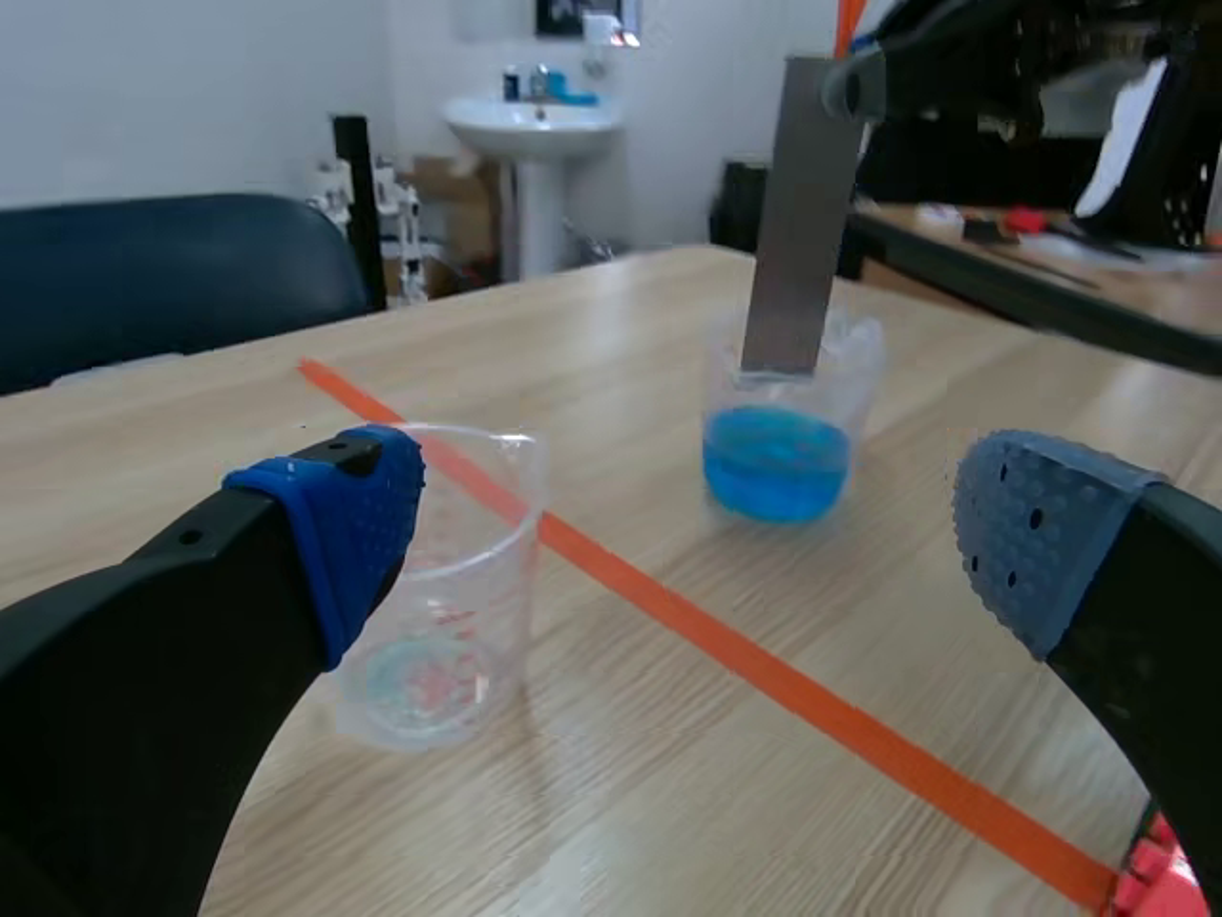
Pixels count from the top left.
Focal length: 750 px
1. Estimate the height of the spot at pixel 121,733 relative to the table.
The spot at pixel 121,733 is 16.1 cm above the table.
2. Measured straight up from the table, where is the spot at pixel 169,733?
Relative to the table, the height of the spot at pixel 169,733 is 15.7 cm.
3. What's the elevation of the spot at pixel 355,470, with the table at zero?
Measured up from the table, the spot at pixel 355,470 is at 16.3 cm.
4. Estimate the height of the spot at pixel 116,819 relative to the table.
The spot at pixel 116,819 is 15.5 cm above the table.
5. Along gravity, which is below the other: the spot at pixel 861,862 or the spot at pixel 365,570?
Of the spot at pixel 861,862 and the spot at pixel 365,570, the spot at pixel 861,862 is lower.
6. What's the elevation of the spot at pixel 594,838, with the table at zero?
Measured up from the table, the spot at pixel 594,838 is at 0.0 cm.
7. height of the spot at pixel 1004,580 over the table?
Measured up from the table, the spot at pixel 1004,580 is at 15.4 cm.
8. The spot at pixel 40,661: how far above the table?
Relative to the table, the height of the spot at pixel 40,661 is 17.3 cm.
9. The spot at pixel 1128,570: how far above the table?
The spot at pixel 1128,570 is 16.8 cm above the table.
